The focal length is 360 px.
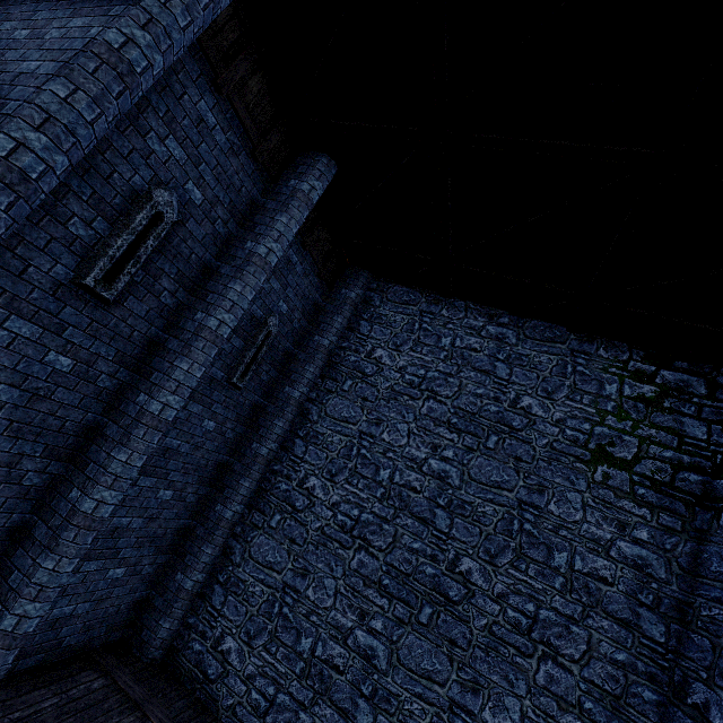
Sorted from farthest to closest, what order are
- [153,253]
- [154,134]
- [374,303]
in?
[374,303], [153,253], [154,134]

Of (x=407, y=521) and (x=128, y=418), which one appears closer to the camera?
(x=128, y=418)

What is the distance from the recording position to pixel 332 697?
641cm

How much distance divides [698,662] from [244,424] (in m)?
8.78

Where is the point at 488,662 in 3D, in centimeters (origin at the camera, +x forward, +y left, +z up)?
(612, -215, -510)

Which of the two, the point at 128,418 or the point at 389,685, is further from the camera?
the point at 389,685

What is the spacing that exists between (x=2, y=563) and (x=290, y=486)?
4.62 metres

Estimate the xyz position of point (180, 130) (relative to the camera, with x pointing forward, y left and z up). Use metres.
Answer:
(4.99, 2.50, 3.19)

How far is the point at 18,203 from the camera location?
319cm

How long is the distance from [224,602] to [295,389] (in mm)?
4677

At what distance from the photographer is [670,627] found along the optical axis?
5699 millimetres

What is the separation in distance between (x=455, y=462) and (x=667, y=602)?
12.7ft

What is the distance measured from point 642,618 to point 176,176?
392 inches

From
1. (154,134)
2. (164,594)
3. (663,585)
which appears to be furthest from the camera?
(164,594)

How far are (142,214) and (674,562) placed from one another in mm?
9812

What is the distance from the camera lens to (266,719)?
6512 mm

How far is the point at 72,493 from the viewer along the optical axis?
16.3 ft

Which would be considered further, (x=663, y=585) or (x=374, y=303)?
(x=374, y=303)

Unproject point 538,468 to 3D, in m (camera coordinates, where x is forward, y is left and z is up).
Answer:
(7.16, -3.50, -2.11)

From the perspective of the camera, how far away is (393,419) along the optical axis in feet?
27.0

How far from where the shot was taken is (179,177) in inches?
205

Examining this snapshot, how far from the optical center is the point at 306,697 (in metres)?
6.50

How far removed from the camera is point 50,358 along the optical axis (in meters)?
4.53
